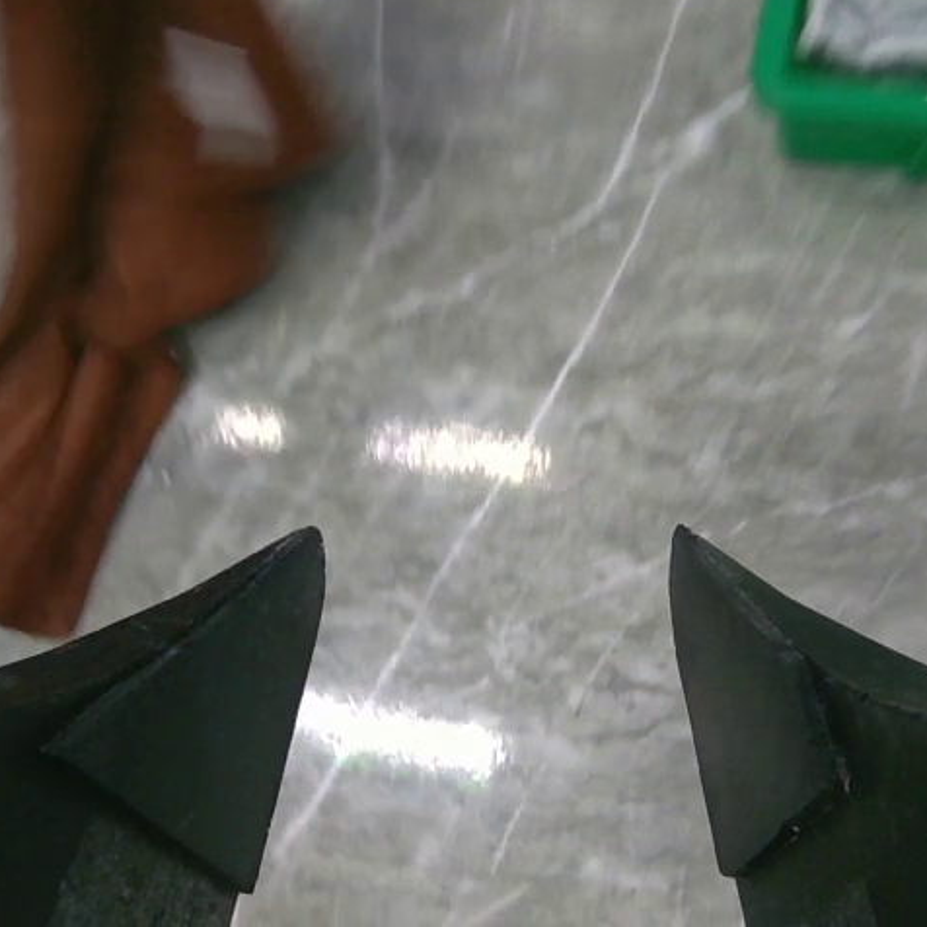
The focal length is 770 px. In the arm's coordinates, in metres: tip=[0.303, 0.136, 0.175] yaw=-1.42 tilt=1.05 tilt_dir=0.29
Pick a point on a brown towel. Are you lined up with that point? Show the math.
Brown towel: at (164, 110)
Going straight down, the gripper lands at: (604, 565)
Gap right in the image ≈ -0.180 m
Gap up in the image ≈ 0.192 m
Image right, in the arm's axes = (cos(yaw), sin(yaw)) = (cos(-1.42), sin(-1.42)) = (0.150, -0.989)
Image up, in the arm's axes = (-sin(yaw), cos(yaw)) = (0.989, 0.150)
Move = gap right × image right + gap up × image up = -0.180 × (0.150, -0.989) + 0.192 × (0.989, 0.150) = (0.163, 0.207) m
Target = tip + move = (0.303, 0.136) + (0.163, 0.207) = (0.466, 0.343) m
Length of the move = √(0.163² + 0.207²) = 0.263 m
Lined up (within 0.02 m)? 0.263 ≥ 0.02, so no
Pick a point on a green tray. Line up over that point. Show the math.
Green tray: at (840, 117)
Going straight down, the gripper lands at: (604, 565)
Gap right in the image ≈ 0.089 m
Gap up in the image ≈ 0.147 m
Image right, in the arm's axes = (cos(yaw), sin(yaw)) = (cos(-1.42), sin(-1.42)) = (0.150, -0.989)
Image up, in the arm's axes = (-sin(yaw), cos(yaw)) = (0.989, 0.150)
Move = gap right × image right + gap up × image up = 0.089 × (0.150, -0.989) + 0.147 × (0.989, 0.150) = (0.159, -0.066) m
Target = tip + move = (0.303, 0.136) + (0.159, -0.066) = (0.462, 0.070) m
Length of the move = √(0.159² + (-0.066)²) = 0.172 m
Lined up before moving (within 0.02 m)? 0.172 ≥ 0.02, so no
